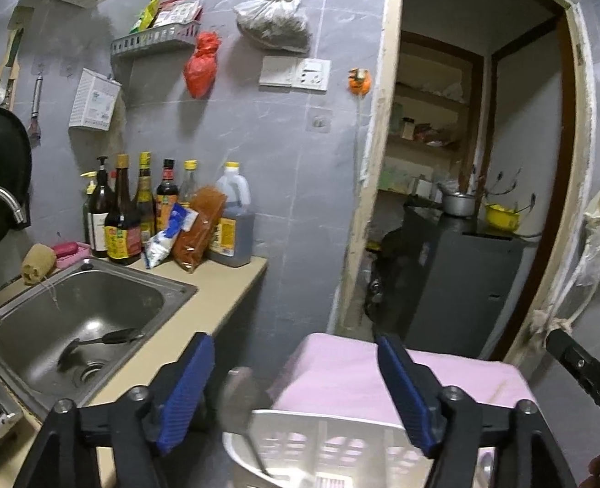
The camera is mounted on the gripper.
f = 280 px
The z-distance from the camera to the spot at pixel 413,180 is 1856 millimetres.
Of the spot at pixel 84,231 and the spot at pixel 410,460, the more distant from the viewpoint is the spot at pixel 84,231.
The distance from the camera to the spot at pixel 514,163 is 1194 millimetres.
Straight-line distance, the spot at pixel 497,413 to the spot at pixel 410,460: 193 millimetres.
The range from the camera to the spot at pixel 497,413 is 61 millimetres.
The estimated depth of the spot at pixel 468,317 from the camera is 1130 millimetres.
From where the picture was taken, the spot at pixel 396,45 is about 575 millimetres away.
